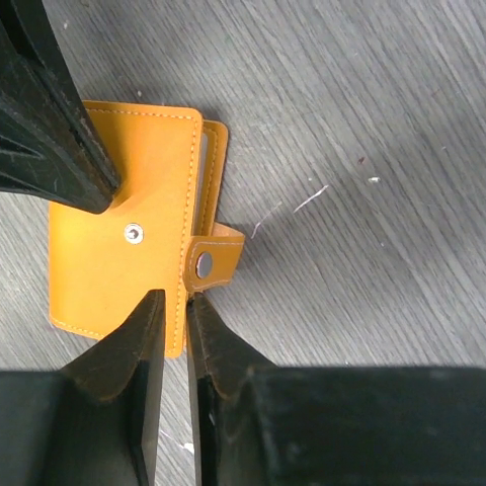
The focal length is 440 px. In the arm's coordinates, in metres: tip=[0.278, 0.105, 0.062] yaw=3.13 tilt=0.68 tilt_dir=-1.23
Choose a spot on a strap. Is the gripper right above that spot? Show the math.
Strap: at (216, 260)
Where the gripper would land: (188, 283)
Gap right in the image ~ 0.008 m
Gap up in the image ~ 0.006 m
Image right, in the arm's axes = (cos(yaw), sin(yaw)) = (cos(3.13), sin(3.13)) = (-1.000, 0.012)
Image up, in the arm's axes = (-sin(yaw), cos(yaw)) = (-0.012, -1.000)
Move = gap right * image right + gap up * image up = 0.008 * (-1.000, 0.012) + 0.006 * (-0.012, -1.000) = (-0.008, -0.006) m
New position = tip + move = (0.278, 0.105) + (-0.008, -0.006) = (0.270, 0.099) m
Length of the move = sqrt((-0.008)**2 + (-0.006)**2) = 0.010 m
Lined up (within 0.02 m)? 0.010 < 0.02, so yes
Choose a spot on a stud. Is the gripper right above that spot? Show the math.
Stud: at (134, 233)
Where the gripper would land: (188, 283)
Gap right in the image ~ -0.025 m
Gap up in the image ~ 0.016 m
Image right, in the arm's axes = (cos(yaw), sin(yaw)) = (cos(3.13), sin(3.13)) = (-1.000, 0.012)
Image up, in the arm's axes = (-sin(yaw), cos(yaw)) = (-0.012, -1.000)
Move = gap right * image right + gap up * image up = -0.025 * (-1.000, 0.012) + 0.016 * (-0.012, -1.000) = (0.025, -0.016) m
New position = tip + move = (0.278, 0.105) + (0.025, -0.016) = (0.303, 0.089) m
Length of the move = sqrt(0.025**2 + (-0.016)**2) = 0.030 m
Lined up (within 0.02 m)? 0.030 >= 0.02, so no
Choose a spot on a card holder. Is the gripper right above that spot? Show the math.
Card holder: at (93, 272)
Where the gripper would land: (188, 283)
Gap right in the image ~ -0.046 m
Gap up in the image ~ -0.004 m
Image right, in the arm's axes = (cos(yaw), sin(yaw)) = (cos(3.13), sin(3.13)) = (-1.000, 0.012)
Image up, in the arm's axes = (-sin(yaw), cos(yaw)) = (-0.012, -1.000)
Move = gap right * image right + gap up * image up = -0.046 * (-1.000, 0.012) + (-0.004) * (-0.012, -1.000) = (0.046, 0.003) m
New position = tip + move = (0.278, 0.105) + (0.046, 0.003) = (0.324, 0.108) m
Length of the move = sqrt(0.046**2 + 0.003**2) = 0.046 m
Lined up (within 0.02 m)? 0.046 >= 0.02, so no
